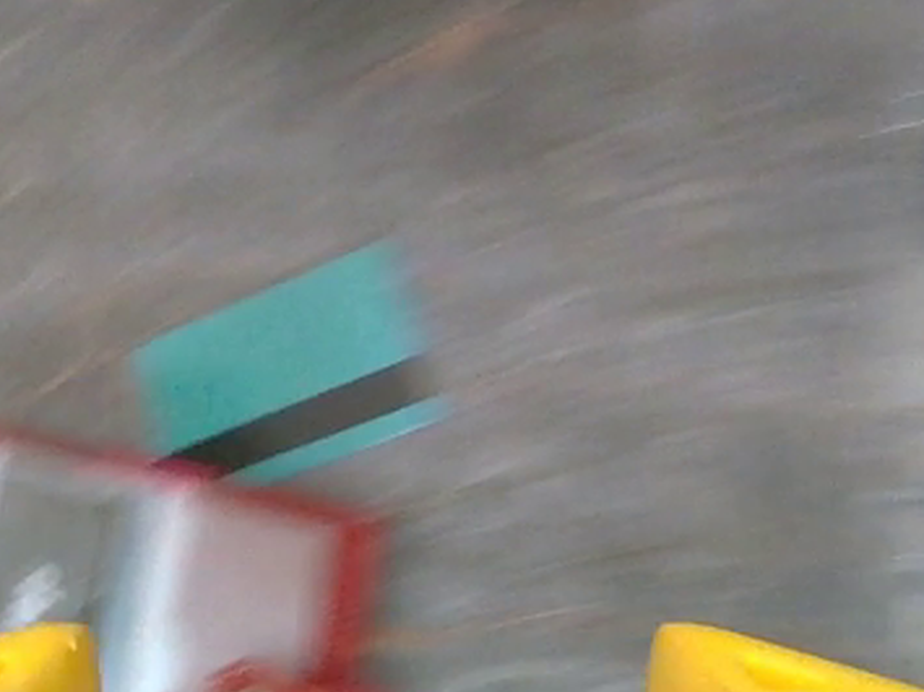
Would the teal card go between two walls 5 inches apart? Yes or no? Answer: Yes.
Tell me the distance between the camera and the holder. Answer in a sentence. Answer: The distance between the lens and the holder is 11.0 inches.
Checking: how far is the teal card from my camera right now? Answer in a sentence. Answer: From where the picture was taken, the teal card is about 11.6 inches away.
